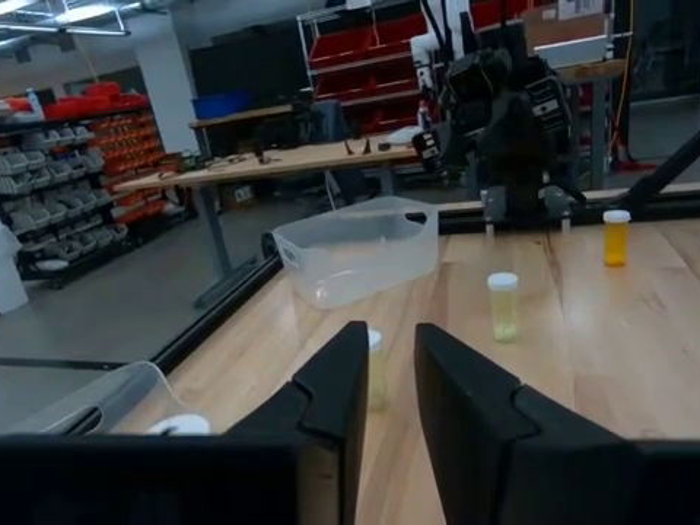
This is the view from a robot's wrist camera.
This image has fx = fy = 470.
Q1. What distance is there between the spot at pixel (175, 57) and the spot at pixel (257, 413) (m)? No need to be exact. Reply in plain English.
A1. I get 6.0 meters.

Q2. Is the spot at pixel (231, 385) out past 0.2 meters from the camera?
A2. yep

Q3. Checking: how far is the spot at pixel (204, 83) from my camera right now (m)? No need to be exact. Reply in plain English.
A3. 5.0 meters, roughly.

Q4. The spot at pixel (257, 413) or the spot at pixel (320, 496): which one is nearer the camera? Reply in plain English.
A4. The spot at pixel (320, 496).

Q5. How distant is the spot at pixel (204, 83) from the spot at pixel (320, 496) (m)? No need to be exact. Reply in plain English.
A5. Best guess: 5.6 meters.

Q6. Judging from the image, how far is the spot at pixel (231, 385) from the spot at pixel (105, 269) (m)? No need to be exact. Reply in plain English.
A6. About 4.0 meters apart.

